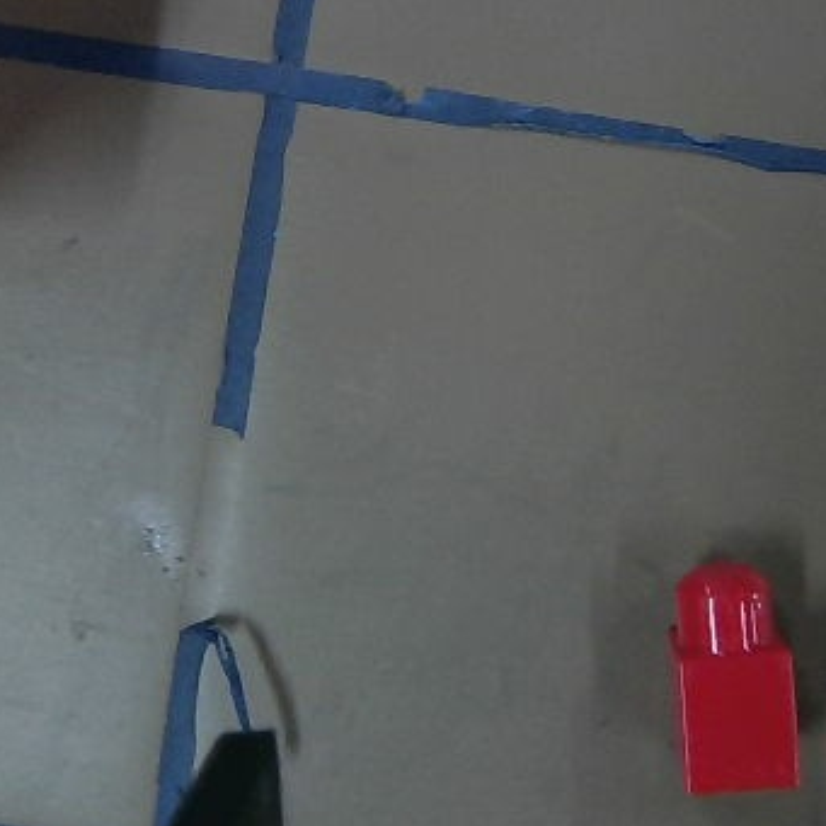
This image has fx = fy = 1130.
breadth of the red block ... 3.2 cm
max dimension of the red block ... 6.1 cm
